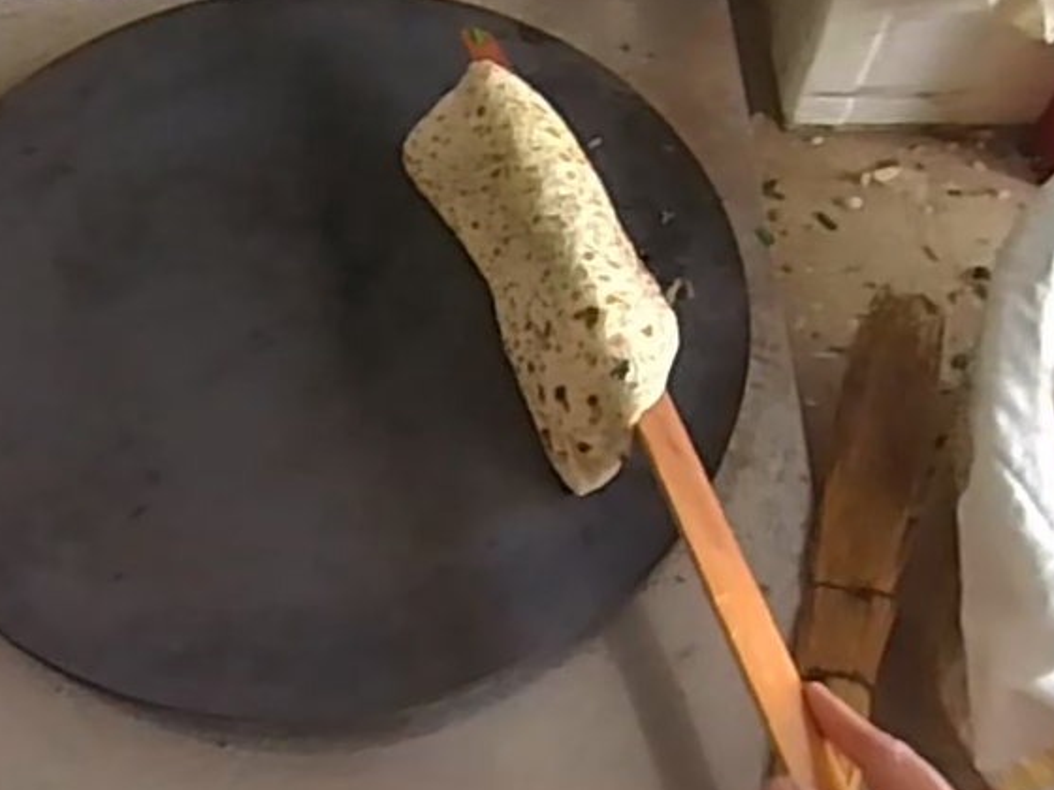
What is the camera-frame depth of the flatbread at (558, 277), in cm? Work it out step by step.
Opposite edges: (451, 87), (630, 450)
True size across the line of sight: about 22.9 cm
Size in pixels = sqrt((630 - 451)^2 + (450 - 87)^2) = 405 px
Focal length: about 1190 px
Depth = focal length * true size / size in pixels = 1190 * 22.9 / 405 = 67.3 cm
